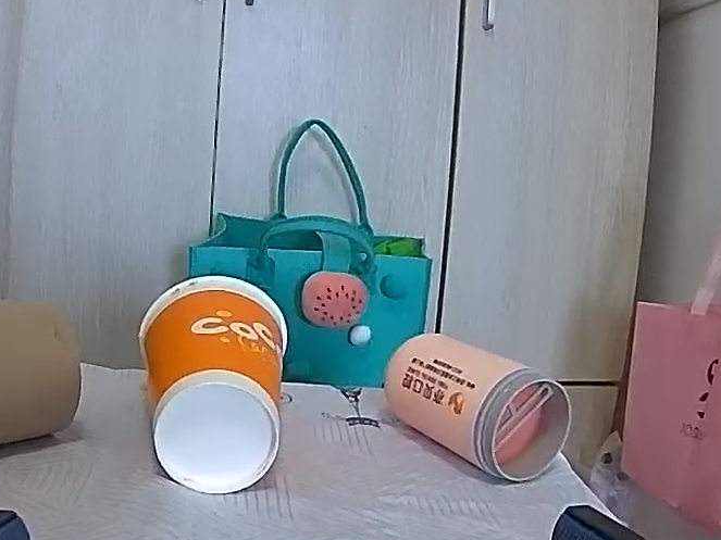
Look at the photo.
To crop this photo so the tan cup seen at (x=486, y=407) stays in but the orange paper cup seen at (x=214, y=338) is cut off, which side should I trim from, right or left?
a. right
b. left
b.
In the camera view, does sliding the orange paper cup seen at (x=214, y=338) away from the tan cup seen at (x=486, y=407) mean moving it left or right?
a. right
b. left
b.
